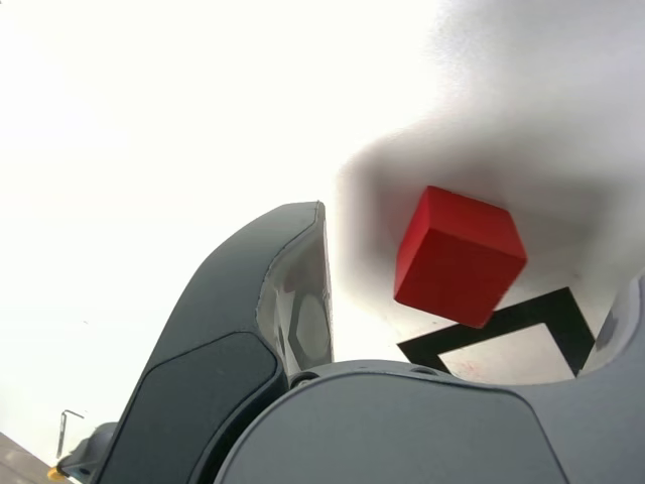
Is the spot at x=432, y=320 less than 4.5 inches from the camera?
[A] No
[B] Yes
[A] No
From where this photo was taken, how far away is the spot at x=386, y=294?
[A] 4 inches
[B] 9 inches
[B] 9 inches
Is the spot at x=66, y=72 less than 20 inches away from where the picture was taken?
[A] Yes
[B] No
[A] Yes
